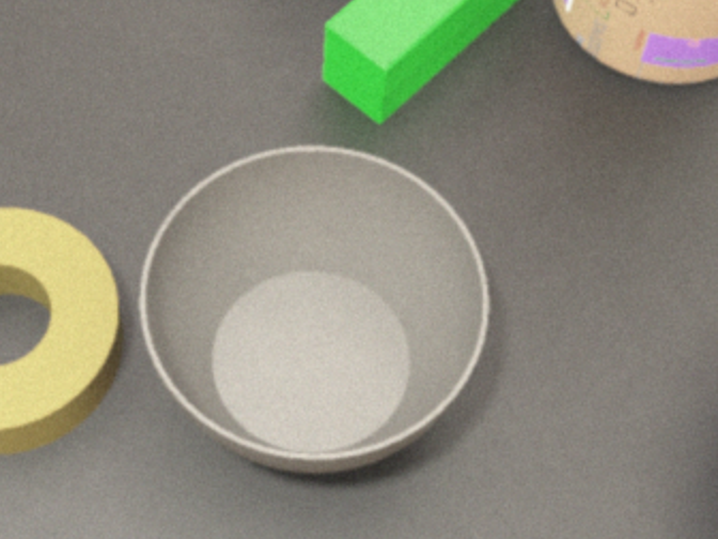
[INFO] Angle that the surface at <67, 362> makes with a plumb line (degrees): 90
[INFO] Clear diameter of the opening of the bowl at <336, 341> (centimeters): 9.0
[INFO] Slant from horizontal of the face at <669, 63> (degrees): 90
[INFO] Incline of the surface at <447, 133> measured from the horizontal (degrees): 0
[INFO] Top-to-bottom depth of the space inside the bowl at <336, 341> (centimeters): 4.2
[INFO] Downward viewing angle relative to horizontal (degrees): 62
